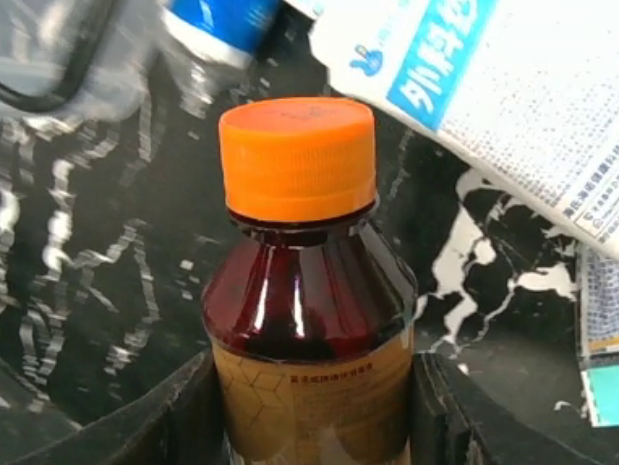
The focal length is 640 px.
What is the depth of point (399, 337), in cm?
12.3
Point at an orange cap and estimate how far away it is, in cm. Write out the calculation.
Position in the image: (297, 156)
Endpoints: (222, 163), (373, 156)
Size in pixels = sqrt((373 - 222)^2 + (163 - 156)^2) = 151 px
True size ≈ 2.6 cm
Depth = focal length * true size / size in pixels = 640 * 2.6 / 151 = 11.0 cm
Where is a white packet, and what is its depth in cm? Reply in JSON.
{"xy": [545, 38], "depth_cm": 16.0}
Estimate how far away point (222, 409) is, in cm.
13.4
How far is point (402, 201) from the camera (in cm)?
22.0
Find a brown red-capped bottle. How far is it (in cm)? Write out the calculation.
Position in the image: (308, 305)
Endpoints: (209, 333), (412, 333)
Size in pixels = 412 - 209 = 203 px
True size ≈ 3.9 cm
Depth = focal length * true size / size in pixels = 640 * 3.9 / 203 = 12.3 cm
